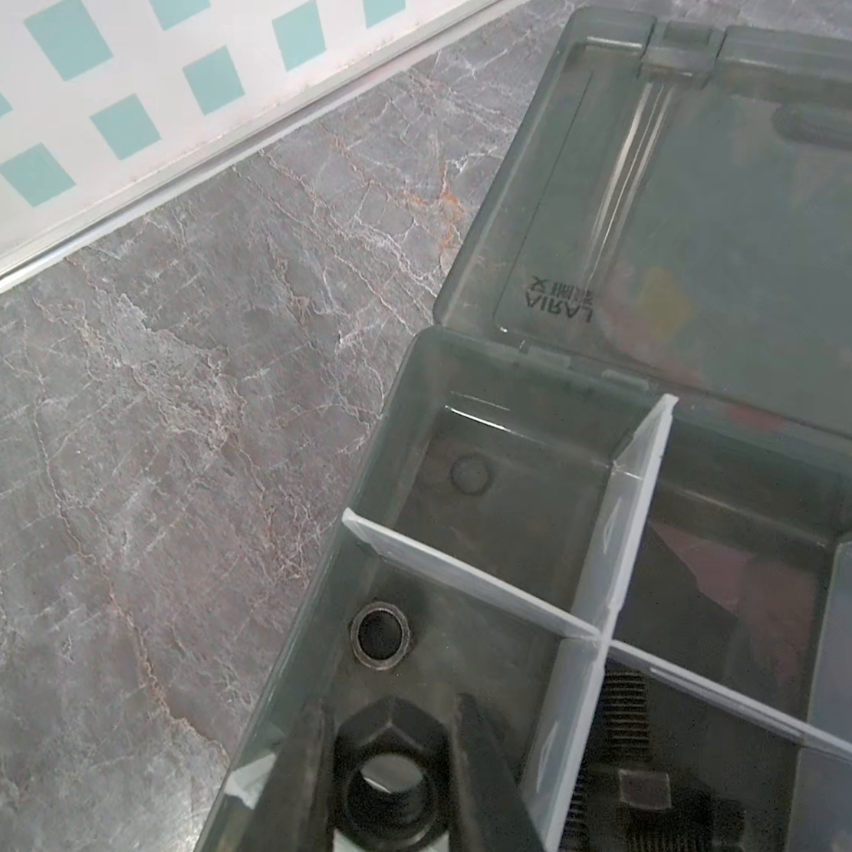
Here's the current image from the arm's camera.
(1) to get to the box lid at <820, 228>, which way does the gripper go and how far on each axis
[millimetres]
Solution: 179 to the right, 65 up and 162 forward
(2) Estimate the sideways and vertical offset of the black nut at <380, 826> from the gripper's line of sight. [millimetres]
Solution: 1 to the left and 4 down
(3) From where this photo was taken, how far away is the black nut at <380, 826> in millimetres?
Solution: 85
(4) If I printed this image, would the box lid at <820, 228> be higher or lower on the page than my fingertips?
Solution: higher
